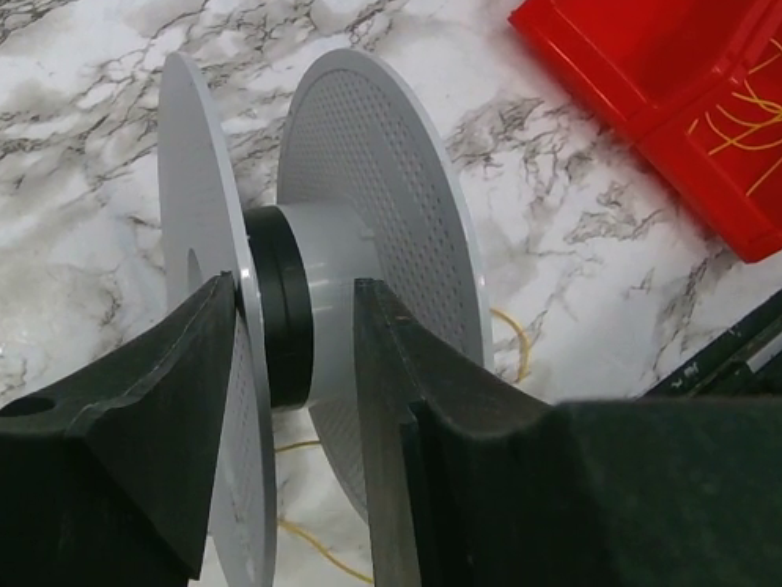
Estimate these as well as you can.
Prompt: Quick one: is the thin flange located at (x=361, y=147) right or left of the gripper in the frame?
Response: Right.

Prompt: Would the gripper's fingertips need to travel 0.05 m or less in a straight line to reach the spool?
Response: No.

